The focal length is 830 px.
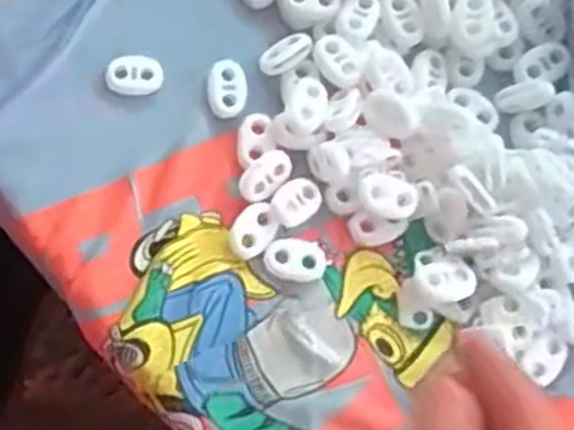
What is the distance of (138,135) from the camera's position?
12.61 inches

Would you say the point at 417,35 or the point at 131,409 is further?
the point at 131,409

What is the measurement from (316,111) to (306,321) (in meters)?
0.079

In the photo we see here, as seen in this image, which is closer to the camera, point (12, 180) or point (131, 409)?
point (12, 180)

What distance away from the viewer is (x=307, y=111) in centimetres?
31.8

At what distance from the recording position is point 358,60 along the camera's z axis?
32.9 centimetres

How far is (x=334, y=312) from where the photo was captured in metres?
0.318

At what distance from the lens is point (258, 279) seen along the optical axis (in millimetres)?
317

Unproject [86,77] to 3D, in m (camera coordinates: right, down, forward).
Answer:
(-0.079, -0.055, 0.322)

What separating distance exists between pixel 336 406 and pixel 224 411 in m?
0.041

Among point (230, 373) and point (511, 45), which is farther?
point (511, 45)

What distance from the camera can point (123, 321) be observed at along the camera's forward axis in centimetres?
30.7

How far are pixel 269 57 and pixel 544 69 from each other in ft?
0.346

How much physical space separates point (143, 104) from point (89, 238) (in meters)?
0.057

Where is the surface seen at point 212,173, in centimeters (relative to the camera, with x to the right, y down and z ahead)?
(-2.9, -1.6, 32.1)

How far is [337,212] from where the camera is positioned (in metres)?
0.324

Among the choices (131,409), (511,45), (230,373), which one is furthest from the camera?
(131,409)

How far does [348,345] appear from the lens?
316 millimetres

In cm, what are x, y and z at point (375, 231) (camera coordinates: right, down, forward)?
(3.2, 0.6, 32.3)

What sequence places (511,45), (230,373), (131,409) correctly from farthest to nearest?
(131,409) → (511,45) → (230,373)

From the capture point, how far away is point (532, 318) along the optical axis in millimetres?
316

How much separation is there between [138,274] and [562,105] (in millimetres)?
172

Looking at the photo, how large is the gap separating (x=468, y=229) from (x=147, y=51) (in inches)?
5.50
